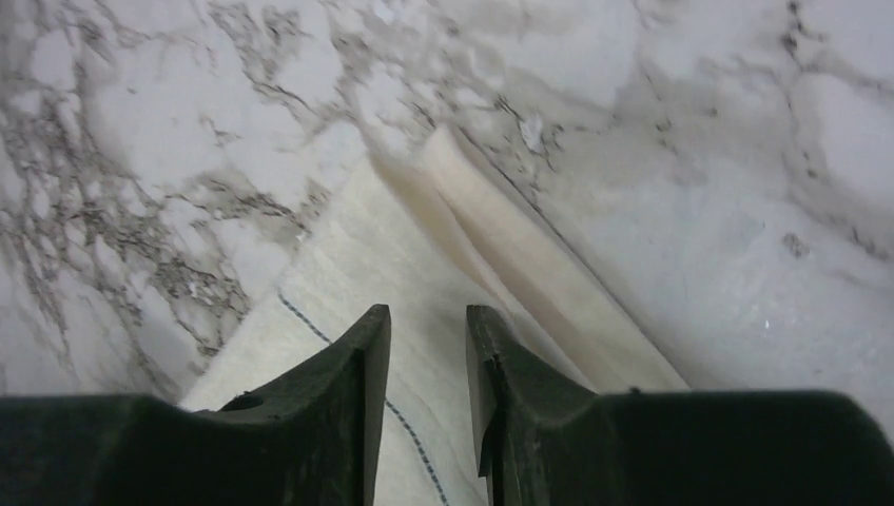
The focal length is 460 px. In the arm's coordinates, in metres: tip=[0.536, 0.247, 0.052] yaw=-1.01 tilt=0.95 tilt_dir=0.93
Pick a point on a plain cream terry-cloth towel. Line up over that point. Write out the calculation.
Plain cream terry-cloth towel: pixel (426, 247)
Spot straight below the gripper: (446, 307)
Offset right in the image ≈ -0.006 m
Offset up in the image ≈ 0.020 m
Image right, in the arm's axes = (cos(yaw), sin(yaw)) = (cos(-1.01), sin(-1.01)) = (0.532, -0.847)
Image up, in the arm's axes = (-sin(yaw), cos(yaw)) = (0.847, 0.532)
Move = offset right × image right + offset up × image up = -0.006 × (0.532, -0.847) + 0.020 × (0.847, 0.532) = (0.014, 0.016) m
Goal = tip + move = (0.536, 0.247) + (0.014, 0.016) = (0.550, 0.263) m
Distance to move = √(0.014² + 0.016²) = 0.021 m
Lined up to begin with (within 0.02 m)? 0.021 ≥ 0.02, so no
